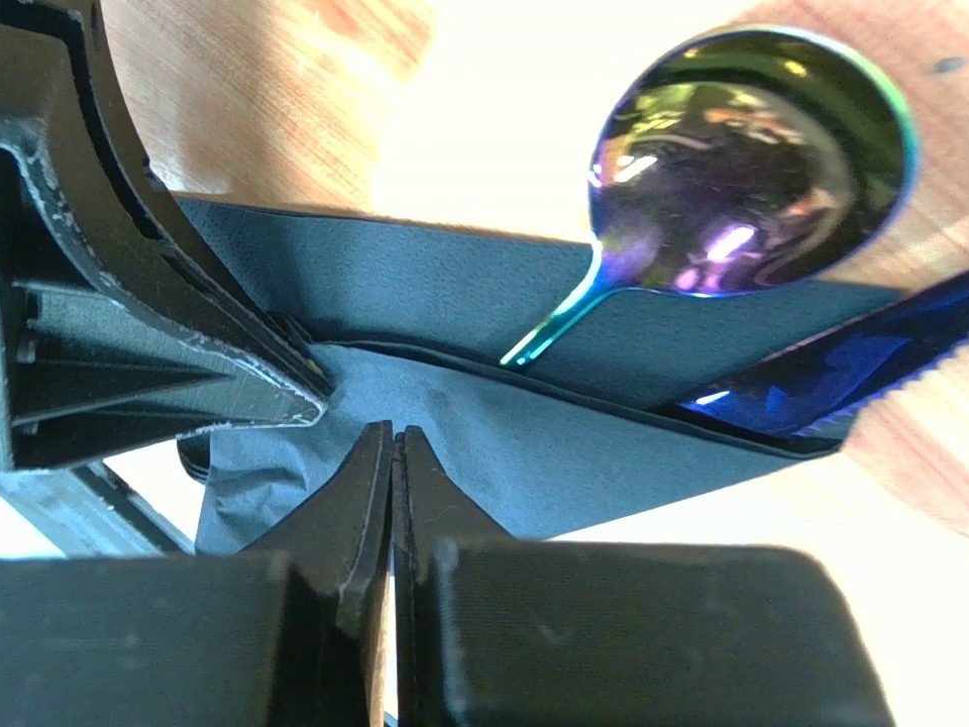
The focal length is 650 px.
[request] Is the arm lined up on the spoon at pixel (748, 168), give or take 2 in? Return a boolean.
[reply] false
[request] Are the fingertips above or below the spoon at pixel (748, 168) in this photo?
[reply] The fingertips appear below the spoon at pixel (748, 168) in the photo.
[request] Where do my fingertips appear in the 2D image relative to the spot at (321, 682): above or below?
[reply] The fingertips appear above the spot at (321, 682) in the 2D image.
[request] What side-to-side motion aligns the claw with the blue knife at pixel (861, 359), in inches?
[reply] The arm's lateral step to align the jaws with the blue knife at pixel (861, 359) is 3.1 in right.
